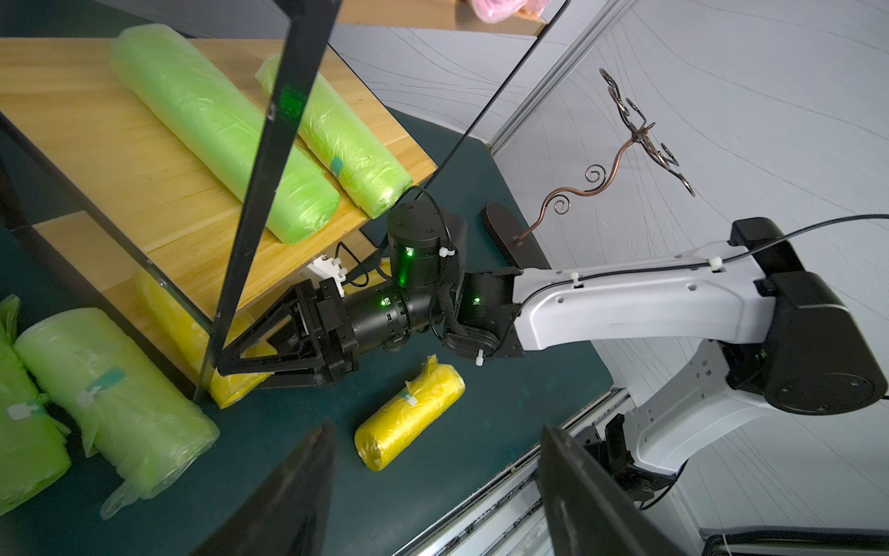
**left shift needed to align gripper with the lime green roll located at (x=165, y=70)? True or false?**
true

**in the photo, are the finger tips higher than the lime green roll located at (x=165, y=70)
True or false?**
false

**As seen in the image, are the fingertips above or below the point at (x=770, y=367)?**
below

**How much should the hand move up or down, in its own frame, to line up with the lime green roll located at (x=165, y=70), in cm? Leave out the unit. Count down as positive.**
-10.3

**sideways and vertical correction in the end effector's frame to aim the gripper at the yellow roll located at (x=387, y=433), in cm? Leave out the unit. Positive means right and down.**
[-5.4, 20.0]

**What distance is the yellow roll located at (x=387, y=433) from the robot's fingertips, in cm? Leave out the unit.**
25.7

